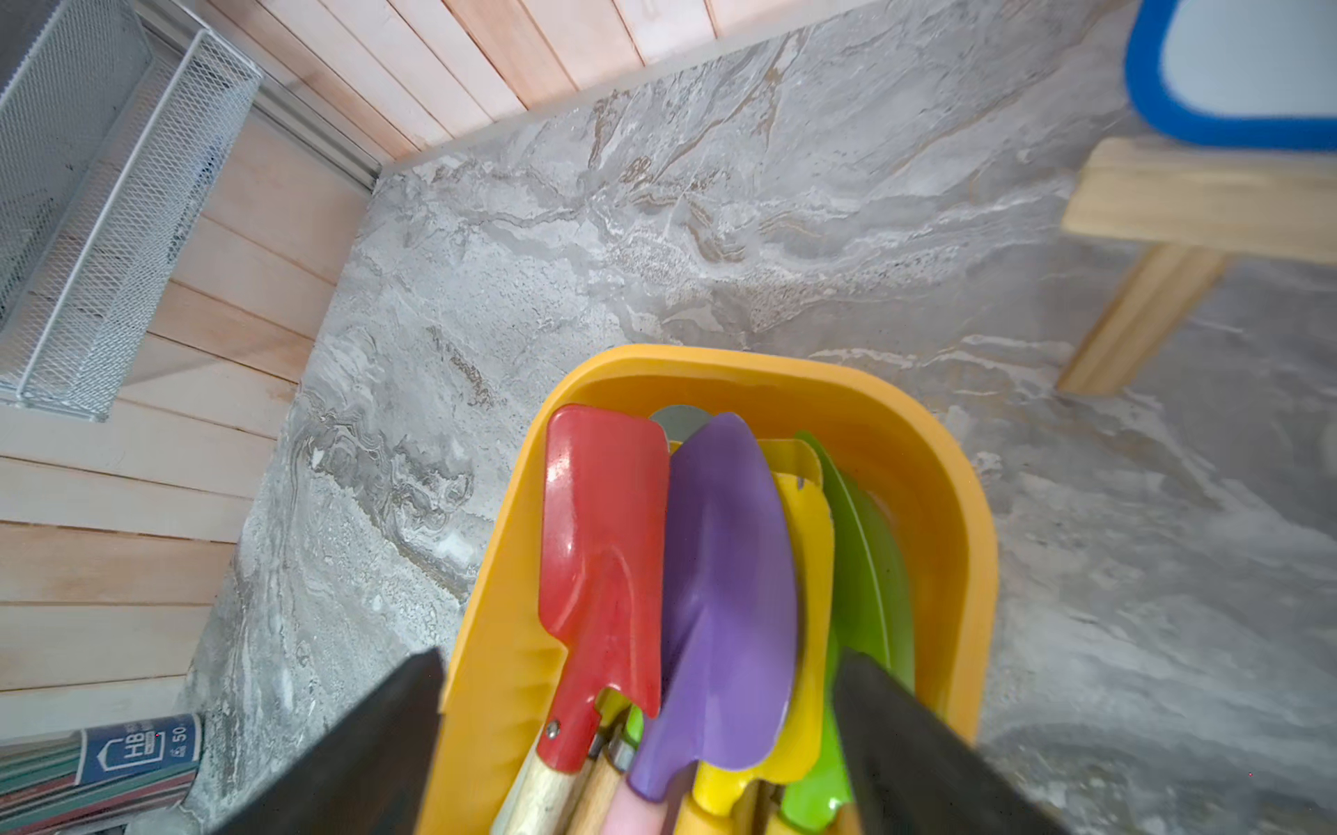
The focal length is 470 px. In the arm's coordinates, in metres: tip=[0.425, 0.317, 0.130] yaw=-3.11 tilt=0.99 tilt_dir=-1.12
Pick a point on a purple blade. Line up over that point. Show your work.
Purple blade: pixel (707, 641)
Spot straight below the gripper: (724, 665)
Error right in the picture: about -0.004 m
Error up in the picture: about 0.005 m
Picture right, in the arm's axes = (cos(yaw), sin(yaw)) = (cos(-3.11), sin(-3.11)) = (-1.000, -0.032)
Picture up, in the arm's axes = (-sin(yaw), cos(yaw)) = (0.032, -1.000)
Move = error right * picture right + error up * picture up = -0.004 * (-1.000, -0.032) + 0.005 * (0.032, -1.000) = (0.004, -0.005) m
Goal = tip + move = (0.425, 0.317) + (0.004, -0.005) = (0.429, 0.312) m
Distance to move = sqrt(0.004^2 + (-0.005)^2) = 0.006 m
Lined up already (within 0.02 m)? 0.006 < 0.02, so yes
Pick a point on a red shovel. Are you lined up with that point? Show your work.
Red shovel: pixel (606, 488)
Spot straight below the gripper: (724, 665)
Error right in the picture: about -0.027 m
Error up in the picture: about 0.045 m
Picture right, in the arm's axes = (cos(yaw), sin(yaw)) = (cos(-3.11), sin(-3.11)) = (-1.000, -0.032)
Picture up, in the arm's axes = (-sin(yaw), cos(yaw)) = (0.032, -1.000)
Move = error right * picture right + error up * picture up = -0.027 * (-1.000, -0.032) + 0.045 * (0.032, -1.000) = (0.028, -0.044) m
Goal = tip + move = (0.425, 0.317) + (0.028, -0.044) = (0.453, 0.273) m
Distance to move = sqrt(0.028^2 + (-0.044)^2) = 0.052 m
Lined up (within 0.02 m)? 0.052 >= 0.02, so no
